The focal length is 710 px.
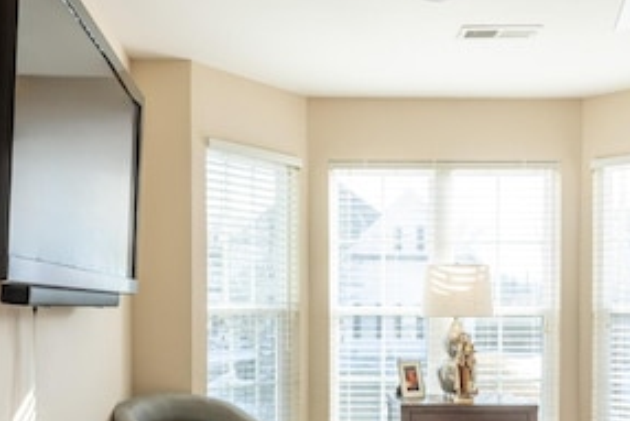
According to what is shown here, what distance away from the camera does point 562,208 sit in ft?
13.8

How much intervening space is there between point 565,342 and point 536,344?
0.56 feet

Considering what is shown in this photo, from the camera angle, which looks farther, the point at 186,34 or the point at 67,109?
the point at 186,34

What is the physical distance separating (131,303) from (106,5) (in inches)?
55.4

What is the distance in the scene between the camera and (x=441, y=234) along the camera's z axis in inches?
167

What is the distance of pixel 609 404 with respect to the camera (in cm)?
391

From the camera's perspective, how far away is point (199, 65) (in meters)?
3.94

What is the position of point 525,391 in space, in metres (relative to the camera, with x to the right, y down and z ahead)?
(1.27, 1.08, 4.07)

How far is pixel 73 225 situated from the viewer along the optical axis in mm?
2212

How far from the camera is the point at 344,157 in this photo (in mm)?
4359

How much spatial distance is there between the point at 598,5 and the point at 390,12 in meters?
0.86

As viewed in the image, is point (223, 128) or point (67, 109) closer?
point (67, 109)

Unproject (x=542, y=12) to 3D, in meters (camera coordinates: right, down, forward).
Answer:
(0.97, -0.83, 3.07)

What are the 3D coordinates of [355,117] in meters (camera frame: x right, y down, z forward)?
(0.26, -0.54, 4.39)

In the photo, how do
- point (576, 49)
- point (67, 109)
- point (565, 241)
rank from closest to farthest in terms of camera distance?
1. point (67, 109)
2. point (576, 49)
3. point (565, 241)

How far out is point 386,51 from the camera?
3.60m

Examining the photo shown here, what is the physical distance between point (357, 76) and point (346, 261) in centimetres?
107

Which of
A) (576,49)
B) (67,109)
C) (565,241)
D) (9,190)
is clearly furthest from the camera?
(565,241)

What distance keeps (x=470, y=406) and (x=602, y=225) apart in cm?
141

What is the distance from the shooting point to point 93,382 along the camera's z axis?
301cm

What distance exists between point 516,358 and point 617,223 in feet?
3.25

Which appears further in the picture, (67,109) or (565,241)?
(565,241)

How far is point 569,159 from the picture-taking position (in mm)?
4228
